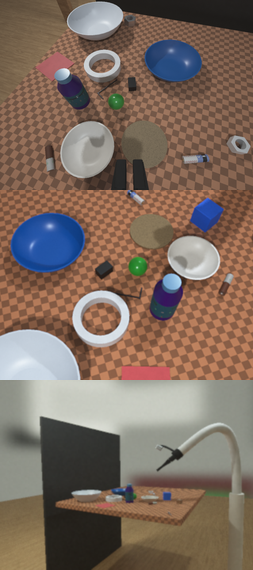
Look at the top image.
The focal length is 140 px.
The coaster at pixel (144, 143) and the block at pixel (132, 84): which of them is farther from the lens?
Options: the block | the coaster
the block
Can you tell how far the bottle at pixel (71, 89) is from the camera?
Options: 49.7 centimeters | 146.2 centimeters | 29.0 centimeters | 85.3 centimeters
29.0 centimeters
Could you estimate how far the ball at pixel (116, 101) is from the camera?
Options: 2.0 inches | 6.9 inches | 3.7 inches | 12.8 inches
12.8 inches
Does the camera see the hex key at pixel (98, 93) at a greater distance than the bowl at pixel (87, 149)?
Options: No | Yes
Yes
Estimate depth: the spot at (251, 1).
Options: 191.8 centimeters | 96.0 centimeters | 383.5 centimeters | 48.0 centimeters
48.0 centimeters
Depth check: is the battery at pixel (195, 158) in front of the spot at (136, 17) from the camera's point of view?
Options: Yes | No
Yes
